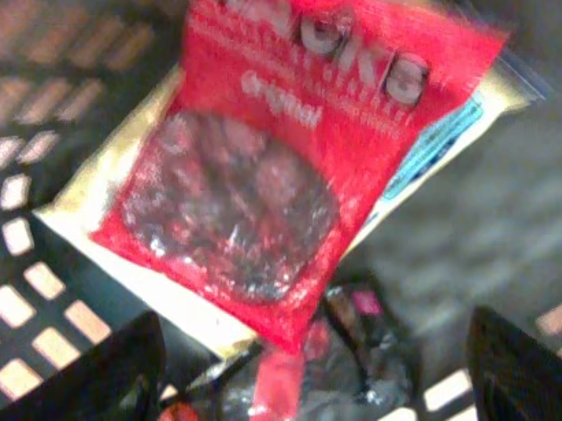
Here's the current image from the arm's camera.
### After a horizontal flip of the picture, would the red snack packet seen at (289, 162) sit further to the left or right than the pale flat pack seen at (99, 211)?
left

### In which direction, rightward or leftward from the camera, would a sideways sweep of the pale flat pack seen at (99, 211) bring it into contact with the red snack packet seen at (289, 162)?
rightward

